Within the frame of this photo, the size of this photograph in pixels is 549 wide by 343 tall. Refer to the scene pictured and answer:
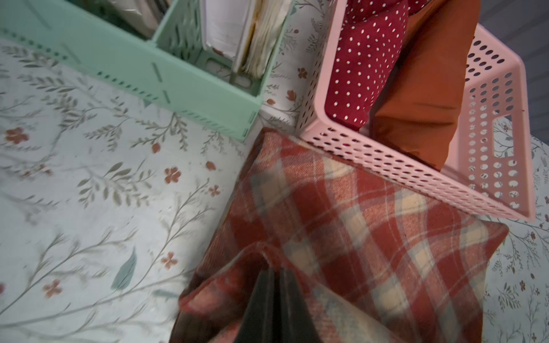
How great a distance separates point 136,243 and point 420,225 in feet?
1.18

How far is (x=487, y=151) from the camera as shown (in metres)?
0.32

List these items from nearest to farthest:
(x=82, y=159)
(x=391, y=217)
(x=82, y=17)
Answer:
1. (x=82, y=17)
2. (x=82, y=159)
3. (x=391, y=217)

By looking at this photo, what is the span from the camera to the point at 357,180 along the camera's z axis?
0.25 m

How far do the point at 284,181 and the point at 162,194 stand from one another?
5.09 inches

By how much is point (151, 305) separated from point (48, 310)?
0.247ft

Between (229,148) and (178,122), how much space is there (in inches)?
2.36

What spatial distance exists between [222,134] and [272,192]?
0.279ft

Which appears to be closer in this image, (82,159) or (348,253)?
(82,159)

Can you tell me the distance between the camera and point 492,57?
0.31 m

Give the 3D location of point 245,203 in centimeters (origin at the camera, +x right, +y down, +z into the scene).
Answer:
(-3.1, 3.3, 20.8)

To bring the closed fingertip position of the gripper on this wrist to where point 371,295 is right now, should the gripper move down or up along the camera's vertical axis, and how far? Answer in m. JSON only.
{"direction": "down", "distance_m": 0.093}

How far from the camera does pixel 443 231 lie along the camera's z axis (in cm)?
28.7

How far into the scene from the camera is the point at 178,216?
196 mm

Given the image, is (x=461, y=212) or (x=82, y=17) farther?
(x=461, y=212)

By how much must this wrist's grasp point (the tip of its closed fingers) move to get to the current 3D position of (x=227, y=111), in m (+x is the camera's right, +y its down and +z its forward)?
(-0.041, -0.100, 0.076)

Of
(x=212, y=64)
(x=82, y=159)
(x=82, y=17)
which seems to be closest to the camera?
(x=82, y=17)

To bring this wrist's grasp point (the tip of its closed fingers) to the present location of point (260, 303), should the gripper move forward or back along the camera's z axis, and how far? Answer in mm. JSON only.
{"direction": "back", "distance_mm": 24}

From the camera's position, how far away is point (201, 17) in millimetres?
189

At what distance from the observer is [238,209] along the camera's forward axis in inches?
8.01

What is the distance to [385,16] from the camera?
0.21m

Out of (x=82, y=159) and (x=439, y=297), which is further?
(x=439, y=297)

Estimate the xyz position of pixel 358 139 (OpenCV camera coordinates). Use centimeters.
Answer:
(8.0, -2.8, 18.2)

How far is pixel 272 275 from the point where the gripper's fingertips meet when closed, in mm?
8

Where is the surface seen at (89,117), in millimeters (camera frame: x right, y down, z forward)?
(-179, -49, 187)

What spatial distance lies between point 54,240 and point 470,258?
0.52 m

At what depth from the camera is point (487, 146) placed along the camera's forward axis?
31.9 cm
